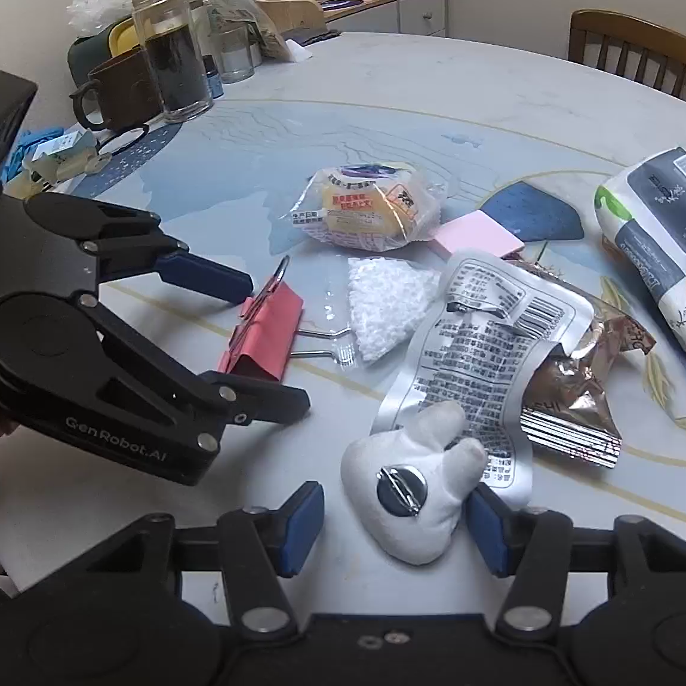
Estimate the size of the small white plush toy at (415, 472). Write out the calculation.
Real span ≈ 4.3 cm
Edges: (393, 430), (450, 537)
Apparent span = √((450 - 393)² + (537 - 430)²) = 121 px
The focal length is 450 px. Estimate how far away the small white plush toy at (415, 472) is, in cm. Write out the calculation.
Distance = focal length × real span / apparent span = 450 × 4.3 / 121 = 16.0 cm
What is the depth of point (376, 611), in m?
0.156
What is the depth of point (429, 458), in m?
0.150
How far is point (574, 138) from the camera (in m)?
0.338
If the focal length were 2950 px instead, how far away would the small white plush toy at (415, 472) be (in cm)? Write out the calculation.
Distance = focal length × real span / apparent span = 2950 × 4.3 / 121 = 104.8 cm
